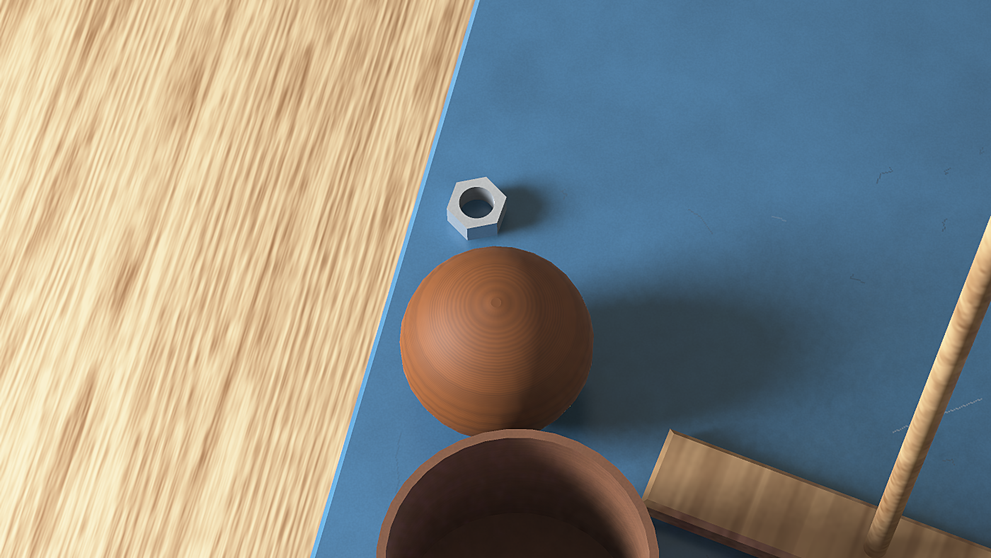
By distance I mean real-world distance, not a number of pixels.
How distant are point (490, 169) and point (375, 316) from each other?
0.87m

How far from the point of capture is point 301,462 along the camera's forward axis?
1.74 metres

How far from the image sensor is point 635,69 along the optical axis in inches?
36.89

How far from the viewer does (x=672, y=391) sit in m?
0.88

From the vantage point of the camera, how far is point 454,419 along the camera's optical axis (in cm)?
83.7

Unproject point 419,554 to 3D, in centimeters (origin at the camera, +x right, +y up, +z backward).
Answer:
(-2.6, -9.4, -84.7)

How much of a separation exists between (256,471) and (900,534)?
93.9 cm

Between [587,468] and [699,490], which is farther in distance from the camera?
[699,490]

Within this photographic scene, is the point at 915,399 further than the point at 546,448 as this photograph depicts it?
Yes

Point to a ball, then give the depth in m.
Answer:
(496, 341), 0.820 m

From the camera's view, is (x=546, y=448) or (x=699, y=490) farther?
(x=699, y=490)

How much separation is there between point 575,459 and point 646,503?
0.06 metres

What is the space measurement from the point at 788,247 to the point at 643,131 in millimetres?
71

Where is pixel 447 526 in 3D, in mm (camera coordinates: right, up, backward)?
(-16, -85, -849)

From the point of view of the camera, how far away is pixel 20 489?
1728 millimetres

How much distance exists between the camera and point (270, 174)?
183.1cm

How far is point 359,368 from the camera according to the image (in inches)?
69.47

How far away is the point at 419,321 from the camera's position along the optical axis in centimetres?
83.4
